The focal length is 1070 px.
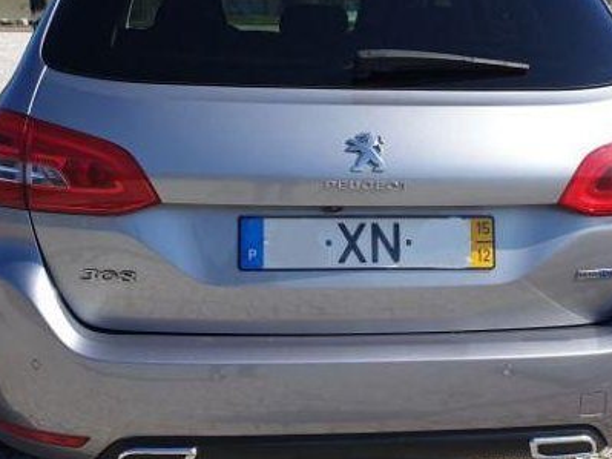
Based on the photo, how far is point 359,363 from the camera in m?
2.52

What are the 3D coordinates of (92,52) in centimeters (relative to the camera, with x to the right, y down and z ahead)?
(-52, -43, 265)

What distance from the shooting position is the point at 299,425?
2.54 m

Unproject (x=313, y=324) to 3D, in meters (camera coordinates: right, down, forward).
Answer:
(0.02, 0.23, 2.56)

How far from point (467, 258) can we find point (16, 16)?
71391 millimetres

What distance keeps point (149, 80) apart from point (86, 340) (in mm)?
630

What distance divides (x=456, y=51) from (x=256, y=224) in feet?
2.21

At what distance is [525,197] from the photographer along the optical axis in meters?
2.54

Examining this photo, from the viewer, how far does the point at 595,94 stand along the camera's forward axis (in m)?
2.66

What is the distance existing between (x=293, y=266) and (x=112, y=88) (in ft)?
1.98

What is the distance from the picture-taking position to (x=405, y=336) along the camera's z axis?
2.58 meters

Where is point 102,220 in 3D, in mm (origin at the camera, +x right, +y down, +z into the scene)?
(-473, -22, 2516)

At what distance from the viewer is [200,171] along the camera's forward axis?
2474 mm

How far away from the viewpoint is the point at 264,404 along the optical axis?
99.3 inches

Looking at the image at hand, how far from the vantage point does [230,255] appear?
253 centimetres

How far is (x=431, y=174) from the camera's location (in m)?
2.51

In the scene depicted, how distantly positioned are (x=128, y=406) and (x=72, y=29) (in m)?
0.95

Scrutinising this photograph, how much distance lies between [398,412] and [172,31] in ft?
3.57
